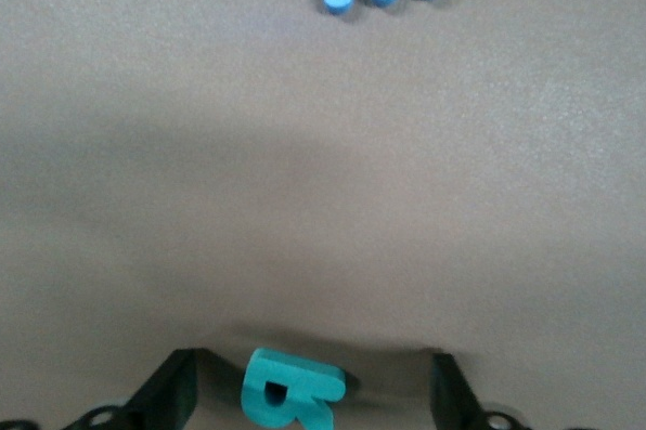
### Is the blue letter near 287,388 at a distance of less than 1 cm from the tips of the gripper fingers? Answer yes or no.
No.

